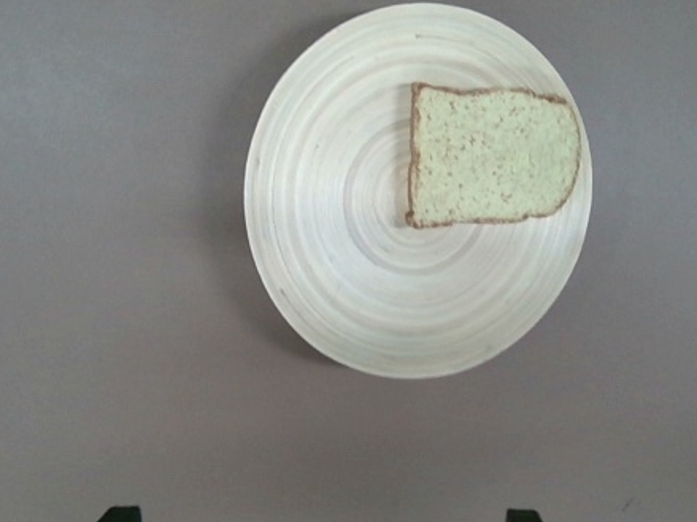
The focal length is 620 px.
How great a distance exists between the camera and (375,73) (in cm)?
50.3

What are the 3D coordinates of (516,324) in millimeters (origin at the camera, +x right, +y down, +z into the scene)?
(153, 58, 553)

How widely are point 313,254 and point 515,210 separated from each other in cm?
17.8

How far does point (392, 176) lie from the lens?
53.3cm

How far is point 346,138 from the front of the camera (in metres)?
0.51

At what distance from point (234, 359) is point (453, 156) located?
0.26 metres

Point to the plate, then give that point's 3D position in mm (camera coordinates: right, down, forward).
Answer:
(340, 243), at (-6, -14, 527)

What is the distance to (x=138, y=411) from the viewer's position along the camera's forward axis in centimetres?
52.0

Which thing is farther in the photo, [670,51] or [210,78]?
[670,51]

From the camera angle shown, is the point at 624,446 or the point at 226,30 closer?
the point at 226,30

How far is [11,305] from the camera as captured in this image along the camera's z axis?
19.00 inches

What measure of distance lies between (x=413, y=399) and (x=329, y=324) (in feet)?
0.43

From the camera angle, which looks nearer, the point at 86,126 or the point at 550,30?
the point at 86,126

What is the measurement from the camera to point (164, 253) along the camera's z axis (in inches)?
19.94

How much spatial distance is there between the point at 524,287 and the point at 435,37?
8.97 inches

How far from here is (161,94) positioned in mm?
487

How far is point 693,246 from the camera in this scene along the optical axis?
2.067 feet

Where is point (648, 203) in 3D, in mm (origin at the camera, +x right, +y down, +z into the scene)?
(299, -57, 609)
